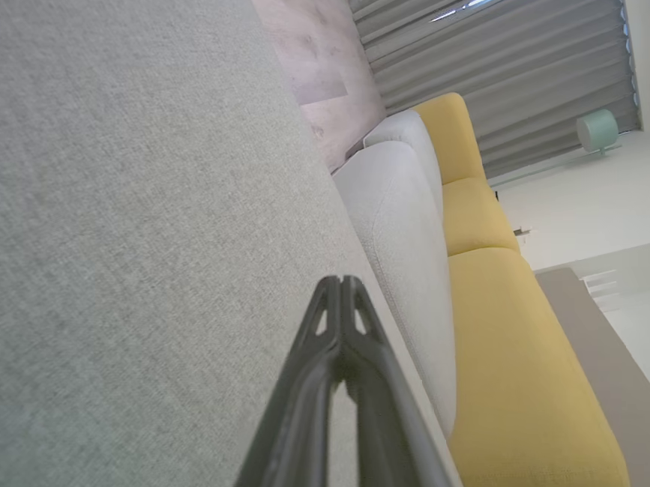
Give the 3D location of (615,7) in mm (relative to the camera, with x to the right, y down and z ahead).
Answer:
(2257, -1840, 2716)

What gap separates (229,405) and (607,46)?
3.894m

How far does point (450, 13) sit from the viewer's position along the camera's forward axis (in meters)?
3.027

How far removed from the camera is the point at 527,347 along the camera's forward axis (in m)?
1.001

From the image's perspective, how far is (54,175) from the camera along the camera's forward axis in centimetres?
13.2

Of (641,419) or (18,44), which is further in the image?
(641,419)

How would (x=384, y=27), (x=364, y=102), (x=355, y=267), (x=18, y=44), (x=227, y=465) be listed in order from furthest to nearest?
(x=384, y=27) > (x=364, y=102) > (x=355, y=267) > (x=227, y=465) > (x=18, y=44)

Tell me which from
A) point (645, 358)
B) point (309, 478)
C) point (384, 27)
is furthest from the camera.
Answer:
point (384, 27)

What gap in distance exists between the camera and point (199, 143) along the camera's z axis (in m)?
0.206

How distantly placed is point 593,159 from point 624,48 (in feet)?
3.035

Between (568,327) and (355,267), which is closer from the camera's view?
(355,267)

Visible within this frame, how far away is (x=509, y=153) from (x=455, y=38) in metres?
1.106

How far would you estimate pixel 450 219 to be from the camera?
203.5 cm

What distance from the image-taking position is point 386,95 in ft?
11.122

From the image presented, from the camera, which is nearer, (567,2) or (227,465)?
(227,465)

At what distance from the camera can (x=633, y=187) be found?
216.8 centimetres

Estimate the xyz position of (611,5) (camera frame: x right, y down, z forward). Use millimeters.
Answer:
(2222, -1857, 2719)

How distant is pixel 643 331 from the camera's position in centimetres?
152.8

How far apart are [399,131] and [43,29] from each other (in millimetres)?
1704

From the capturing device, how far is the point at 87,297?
129 millimetres

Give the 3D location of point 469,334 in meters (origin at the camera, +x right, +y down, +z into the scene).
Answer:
(0.461, 0.290, 1.136)

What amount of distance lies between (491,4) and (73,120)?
366.1cm

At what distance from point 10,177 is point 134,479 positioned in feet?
0.363
